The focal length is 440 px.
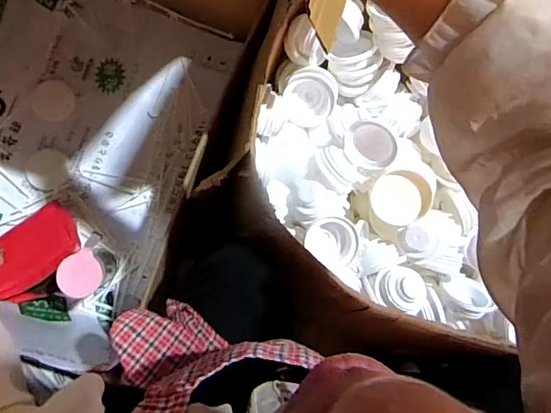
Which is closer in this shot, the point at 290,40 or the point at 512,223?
the point at 512,223

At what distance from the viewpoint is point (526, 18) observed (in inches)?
8.79

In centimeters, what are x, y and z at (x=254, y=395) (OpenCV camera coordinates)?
(-1.5, 12.7, 30.7)

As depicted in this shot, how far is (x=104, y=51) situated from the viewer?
849 millimetres

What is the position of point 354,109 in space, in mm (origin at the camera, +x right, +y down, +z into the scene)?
(114, -141, 646)

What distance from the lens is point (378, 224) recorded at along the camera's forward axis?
661 mm

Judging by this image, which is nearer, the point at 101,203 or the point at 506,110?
the point at 506,110

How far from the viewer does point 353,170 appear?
63.4cm

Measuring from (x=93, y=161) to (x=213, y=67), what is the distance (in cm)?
31.2

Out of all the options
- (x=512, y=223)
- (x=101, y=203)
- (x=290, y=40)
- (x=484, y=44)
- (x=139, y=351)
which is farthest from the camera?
(x=101, y=203)

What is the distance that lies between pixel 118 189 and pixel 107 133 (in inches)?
4.57

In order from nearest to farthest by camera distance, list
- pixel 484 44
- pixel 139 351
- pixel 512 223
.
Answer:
pixel 484 44 → pixel 512 223 → pixel 139 351

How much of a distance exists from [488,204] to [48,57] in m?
0.843

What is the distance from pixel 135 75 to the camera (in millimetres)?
869

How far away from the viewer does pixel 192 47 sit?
900mm

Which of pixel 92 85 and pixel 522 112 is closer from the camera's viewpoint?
pixel 522 112

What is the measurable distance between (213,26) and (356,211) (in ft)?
1.639

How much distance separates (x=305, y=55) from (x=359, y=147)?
0.493 ft

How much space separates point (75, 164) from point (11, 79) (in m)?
0.196

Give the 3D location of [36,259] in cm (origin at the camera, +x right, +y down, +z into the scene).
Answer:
(-41.9, 9.3, 74.7)

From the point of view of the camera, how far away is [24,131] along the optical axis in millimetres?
810

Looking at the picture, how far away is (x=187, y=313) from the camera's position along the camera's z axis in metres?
0.491

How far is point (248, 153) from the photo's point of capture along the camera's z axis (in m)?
0.533
